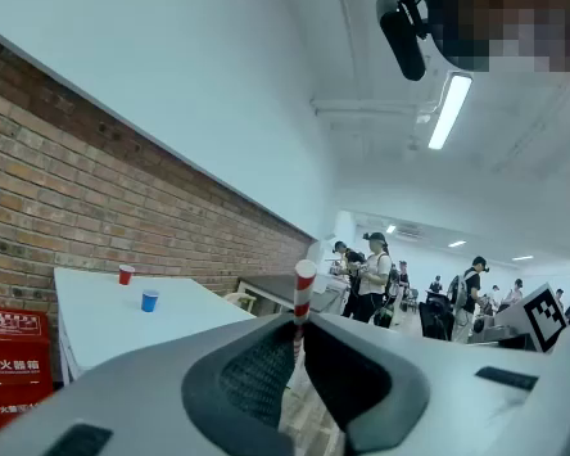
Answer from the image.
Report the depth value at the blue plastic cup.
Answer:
26.1 inches
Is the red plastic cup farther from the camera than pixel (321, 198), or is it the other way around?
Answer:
Pixel (321, 198)
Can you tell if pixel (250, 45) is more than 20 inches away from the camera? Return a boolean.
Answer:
True
